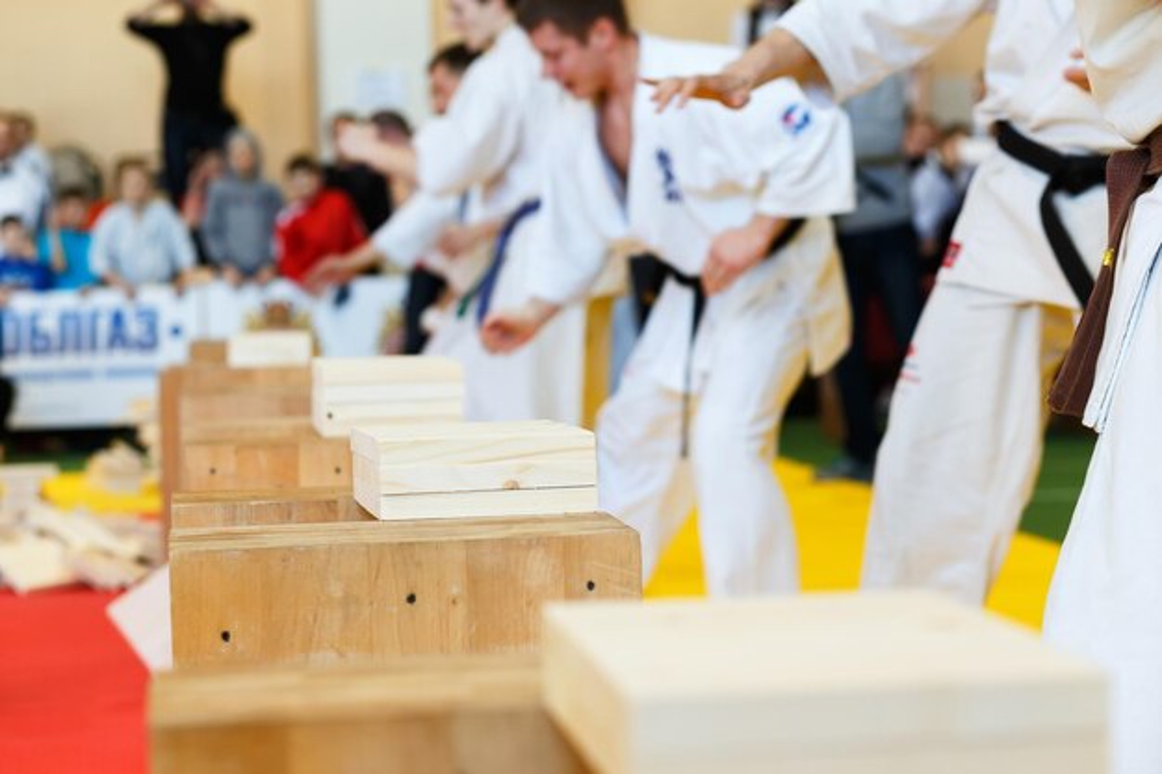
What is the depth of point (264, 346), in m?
7.031
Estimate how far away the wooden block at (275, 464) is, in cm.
400.2
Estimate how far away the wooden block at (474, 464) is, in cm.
286.1
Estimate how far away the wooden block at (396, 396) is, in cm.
396.8
